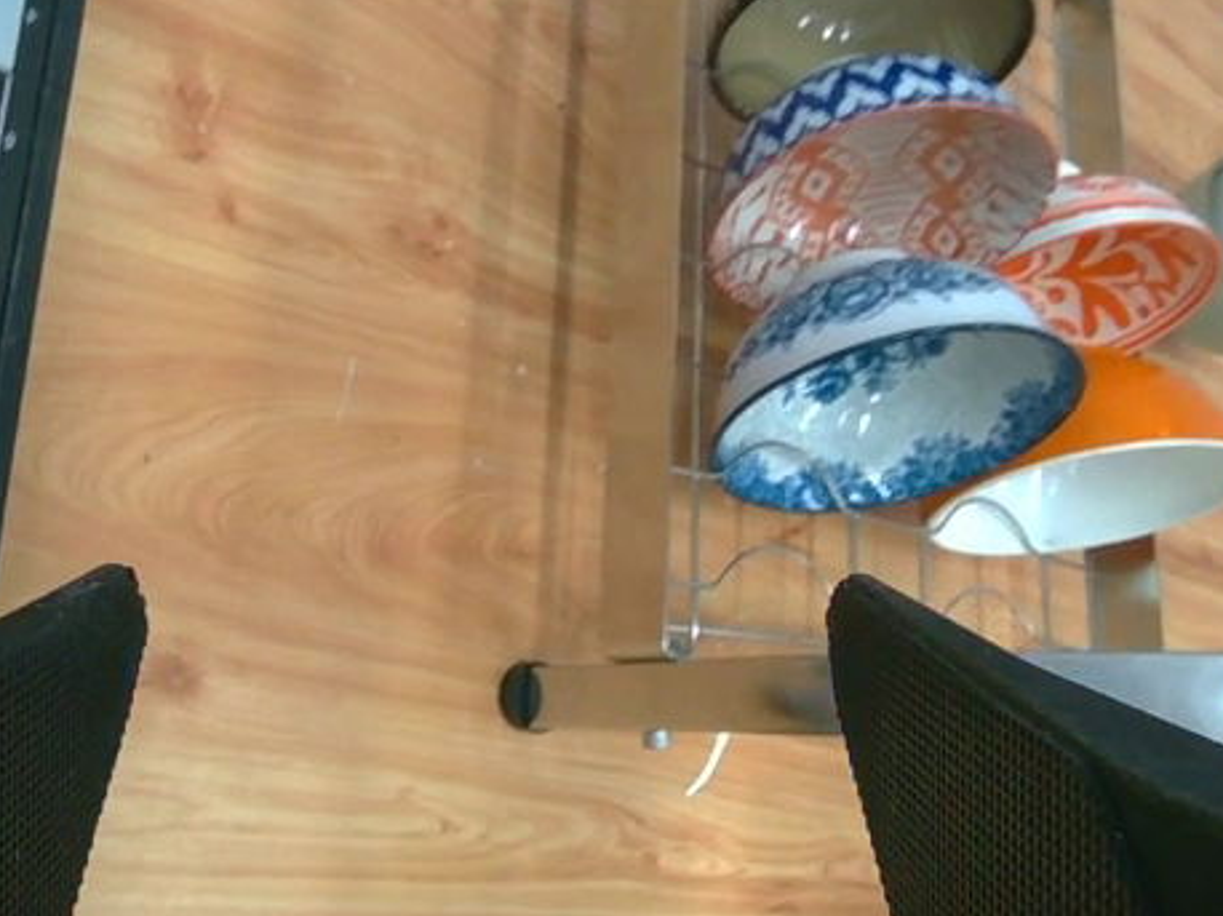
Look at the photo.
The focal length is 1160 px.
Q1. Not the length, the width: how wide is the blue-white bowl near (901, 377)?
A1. About 114mm

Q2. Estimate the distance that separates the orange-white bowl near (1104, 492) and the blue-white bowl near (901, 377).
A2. About 117mm

